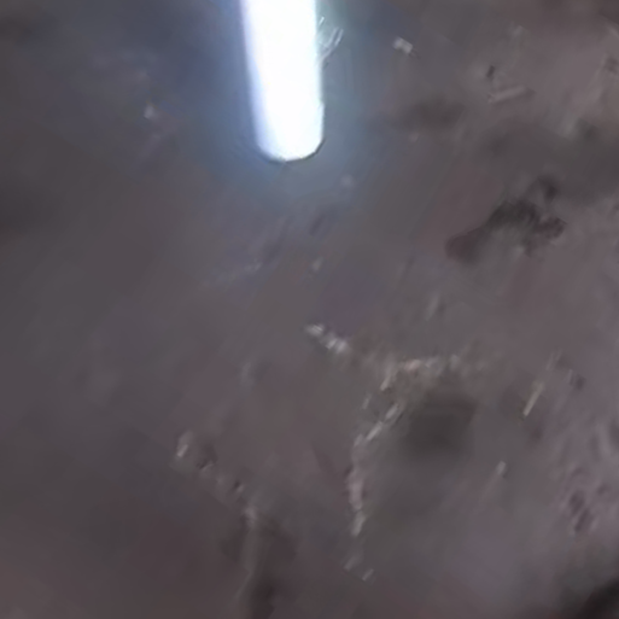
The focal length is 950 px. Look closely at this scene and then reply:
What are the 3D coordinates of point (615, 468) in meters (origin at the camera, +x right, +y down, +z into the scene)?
(0.311, 0.162, 0.951)

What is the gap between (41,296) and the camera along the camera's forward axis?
3.581 ft

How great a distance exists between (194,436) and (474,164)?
50.2 centimetres

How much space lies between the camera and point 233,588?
92.4 cm

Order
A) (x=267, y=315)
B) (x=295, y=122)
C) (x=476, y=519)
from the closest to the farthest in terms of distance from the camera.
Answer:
(x=476, y=519) < (x=267, y=315) < (x=295, y=122)

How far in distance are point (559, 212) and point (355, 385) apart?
35.8 cm

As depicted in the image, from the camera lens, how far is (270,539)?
0.948m

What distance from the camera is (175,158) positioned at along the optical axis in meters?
1.280

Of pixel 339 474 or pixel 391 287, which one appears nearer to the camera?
pixel 339 474

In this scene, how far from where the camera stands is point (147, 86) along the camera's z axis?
1.344 m

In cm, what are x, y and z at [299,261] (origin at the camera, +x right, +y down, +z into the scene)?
(-0.9, -6.0, 115.0)

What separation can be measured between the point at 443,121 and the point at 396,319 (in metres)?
0.344

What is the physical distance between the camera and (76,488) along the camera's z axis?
0.992 metres

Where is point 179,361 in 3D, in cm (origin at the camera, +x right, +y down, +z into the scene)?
(-13.3, 5.1, 106.4)

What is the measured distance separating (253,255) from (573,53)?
59.2 cm

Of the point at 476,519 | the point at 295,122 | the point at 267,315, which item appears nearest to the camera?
the point at 476,519

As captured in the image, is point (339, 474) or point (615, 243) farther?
point (615, 243)

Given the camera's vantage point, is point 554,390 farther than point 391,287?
No

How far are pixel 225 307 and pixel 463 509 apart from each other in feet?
1.154

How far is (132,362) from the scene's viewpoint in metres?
1.066

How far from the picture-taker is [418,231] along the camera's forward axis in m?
1.164

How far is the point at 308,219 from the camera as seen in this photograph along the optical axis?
1187 mm

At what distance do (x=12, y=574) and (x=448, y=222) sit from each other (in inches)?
23.25
